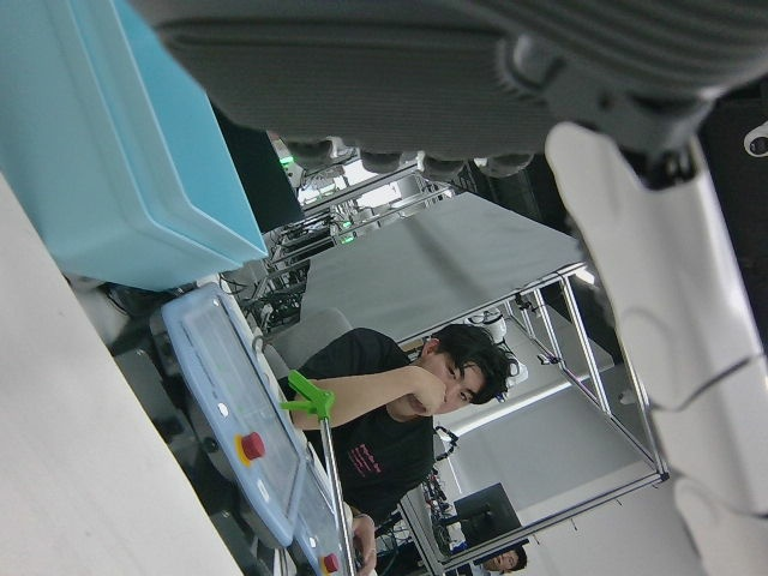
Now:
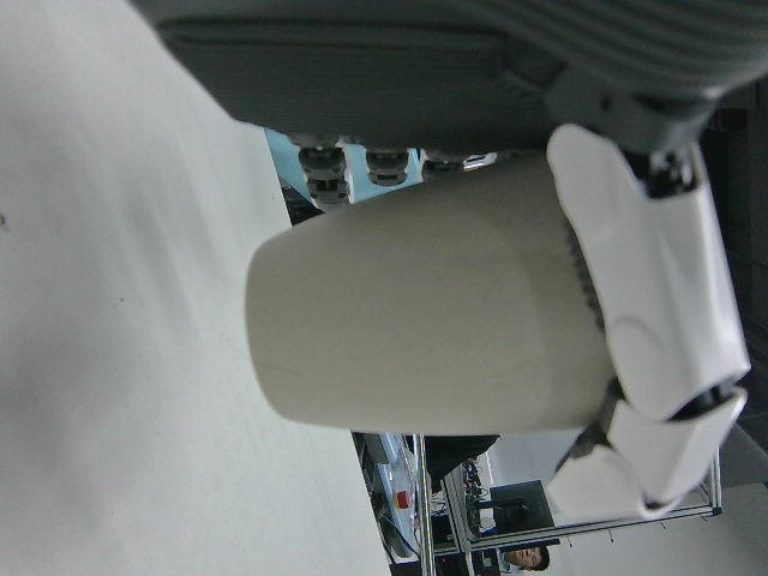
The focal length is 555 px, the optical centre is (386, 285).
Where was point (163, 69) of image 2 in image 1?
out of view
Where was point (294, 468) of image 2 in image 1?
out of view
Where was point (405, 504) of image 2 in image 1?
[332, 568]
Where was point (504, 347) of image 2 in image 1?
out of view
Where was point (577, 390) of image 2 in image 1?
out of view
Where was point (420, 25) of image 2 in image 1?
on the gripper
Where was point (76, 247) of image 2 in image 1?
out of view
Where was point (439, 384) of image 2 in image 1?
out of view
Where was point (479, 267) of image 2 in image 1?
out of view
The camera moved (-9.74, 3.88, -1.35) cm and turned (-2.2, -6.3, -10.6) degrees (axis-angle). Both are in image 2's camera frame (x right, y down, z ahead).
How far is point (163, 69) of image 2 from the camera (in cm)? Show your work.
In image 1: out of view, so can't triangulate
Depth ≈ 30.1 cm
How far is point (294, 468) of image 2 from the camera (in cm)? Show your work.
In image 1: out of view, so can't triangulate
Depth ≈ 37.7 cm
